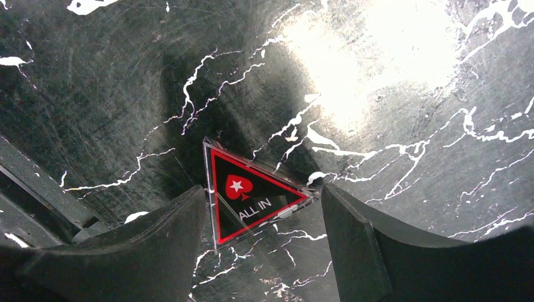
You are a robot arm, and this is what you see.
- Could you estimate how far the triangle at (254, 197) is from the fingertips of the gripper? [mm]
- Estimated at 8 mm.
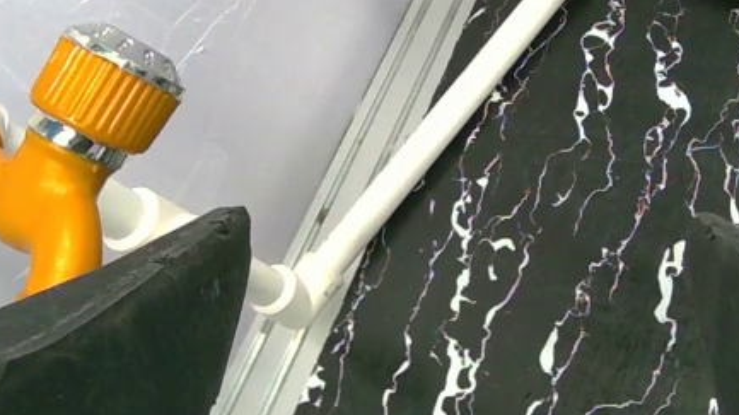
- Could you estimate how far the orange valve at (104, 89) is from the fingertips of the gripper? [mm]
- Estimated at 122 mm.
